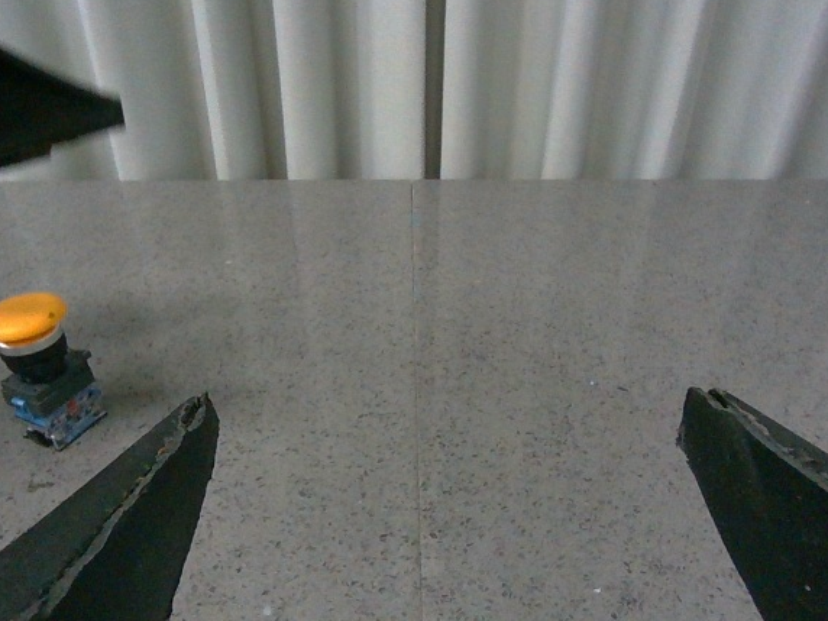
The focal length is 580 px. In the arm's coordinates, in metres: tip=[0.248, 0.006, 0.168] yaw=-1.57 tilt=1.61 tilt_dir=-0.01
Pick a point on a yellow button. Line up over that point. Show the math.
Yellow button: at (26, 317)
Where the gripper would land: below the image
Gap right in the image ≈ -0.180 m
Gap up in the image ≈ 0.153 m
Image right, in the arm's axes = (cos(yaw), sin(yaw)) = (cos(-1.57), sin(-1.57)) = (0.001, -1.000)
Image up, in the arm's axes = (-sin(yaw), cos(yaw)) = (1.000, 0.001)
Move = gap right × image right + gap up × image up = -0.180 × (0.001, -1.000) + 0.153 × (1.000, 0.001) = (0.153, 0.180) m
New position = tip + move = (0.248, 0.006) + (0.153, 0.180) = (0.401, 0.186) m
Length of the move = √(0.153² + 0.180²) = 0.236 m
Lined up before the move (within 0.02 m)? 0.236 ≥ 0.02, so no
